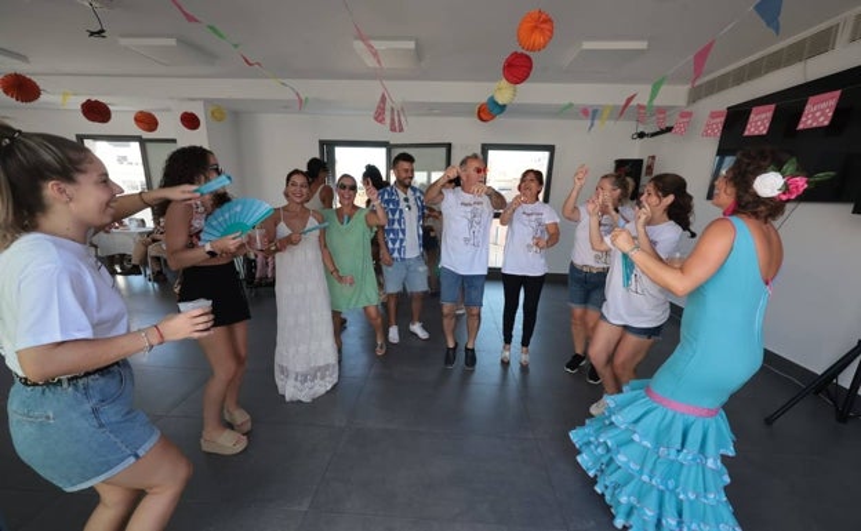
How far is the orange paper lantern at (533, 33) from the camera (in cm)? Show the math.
Endpoints: (534, 9), (534, 52)
Actual size ≈ 24.3 cm
Size in pixels = 52 − 9 = 43 px
Focal length ≈ 350 px
Depth = focal length × actual size / size in pixels = 350 × 24.3 / 43 = 197.8 cm
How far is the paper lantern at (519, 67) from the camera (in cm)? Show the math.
Endpoints: (517, 51), (517, 84)
Actual size ≈ 25.5 cm
Size in pixels = 84 − 51 = 33 px
Depth = focal length × actual size / size in pixels = 350 × 25.5 / 33 = 270.5 cm
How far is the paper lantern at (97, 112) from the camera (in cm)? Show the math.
Endpoints: (80, 110), (111, 110)
Actual size ≈ 36.8 cm
Size in pixels = 111 − 80 = 31 px
Depth = focal length × actual size / size in pixels = 350 × 36.8 / 31 = 415.5 cm
